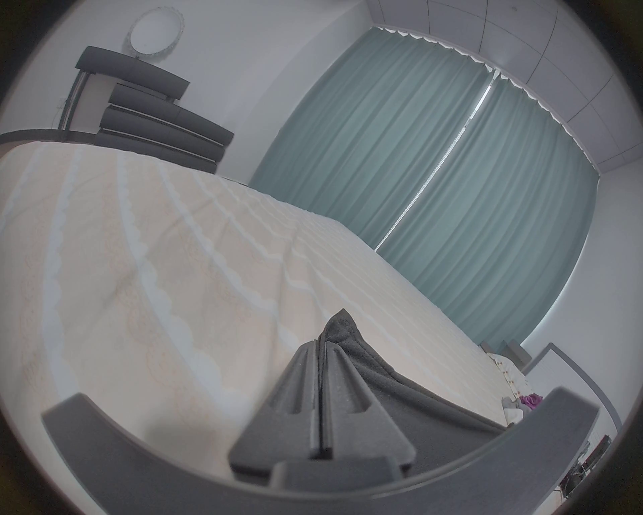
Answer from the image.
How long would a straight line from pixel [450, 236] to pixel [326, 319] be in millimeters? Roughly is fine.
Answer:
1436 millimeters
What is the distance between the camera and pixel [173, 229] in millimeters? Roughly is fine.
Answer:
150 millimeters
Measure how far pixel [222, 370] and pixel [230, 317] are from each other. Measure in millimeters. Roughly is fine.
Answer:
44 millimeters
